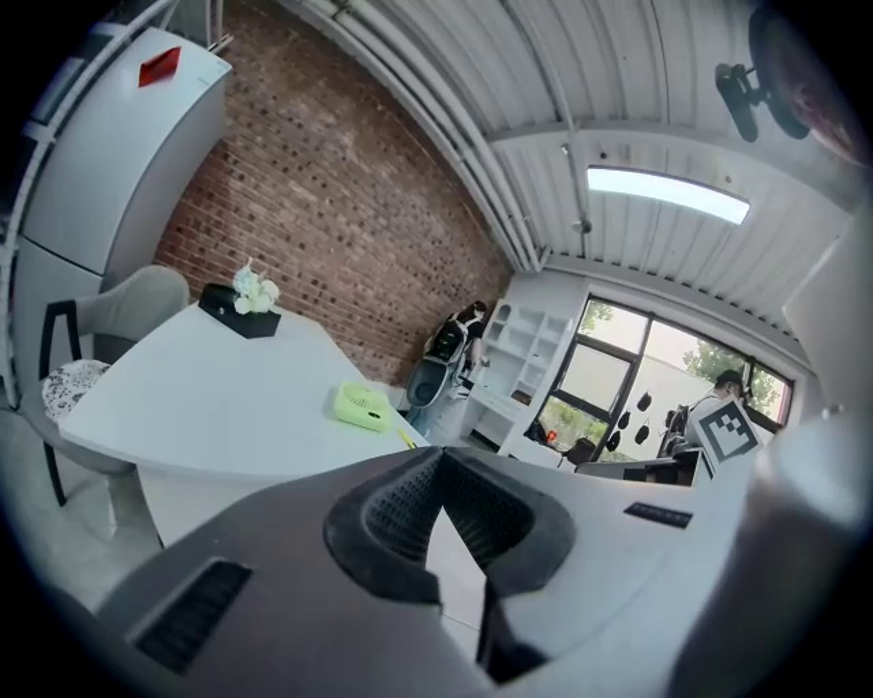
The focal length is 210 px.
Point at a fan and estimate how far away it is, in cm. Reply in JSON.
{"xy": [362, 405], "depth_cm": 41.6}
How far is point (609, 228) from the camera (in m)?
1.69
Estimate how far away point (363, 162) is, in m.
1.10
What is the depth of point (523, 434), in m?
2.43
